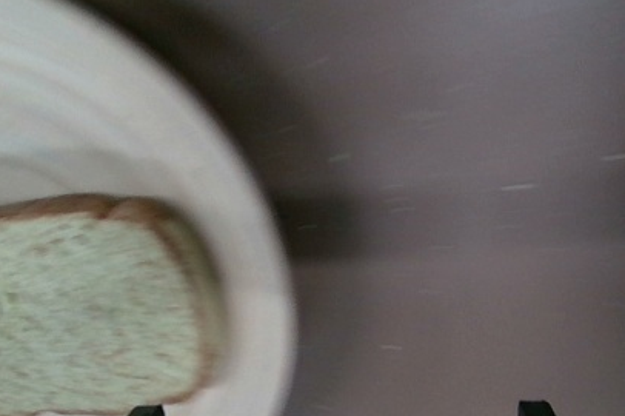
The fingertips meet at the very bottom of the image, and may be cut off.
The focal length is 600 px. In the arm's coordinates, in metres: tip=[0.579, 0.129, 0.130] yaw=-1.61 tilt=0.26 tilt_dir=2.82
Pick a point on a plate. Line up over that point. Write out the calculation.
Plate: at (20, 100)
Where the gripper would land: (377, 218)
Error right in the image ≈ -0.148 m
Error up in the image ≈ 0.064 m
Image right, in the arm's axes = (cos(yaw), sin(yaw)) = (cos(-1.61), sin(-1.61)) = (-0.039, -0.999)
Image up, in the arm's axes = (-sin(yaw), cos(yaw)) = (0.999, -0.039)
Move = error right × image right + error up × image up = -0.148 × (-0.039, -0.999) + 0.064 × (0.999, -0.039) = (0.070, 0.145) m
Goal = tip + move = (0.579, 0.129) + (0.070, 0.145) = (0.649, 0.274) m
Length of the move = √(0.070² + 0.145²) = 0.161 m
Lined up to begin with (within 0.02 m)? 0.161 ≥ 0.02, so no
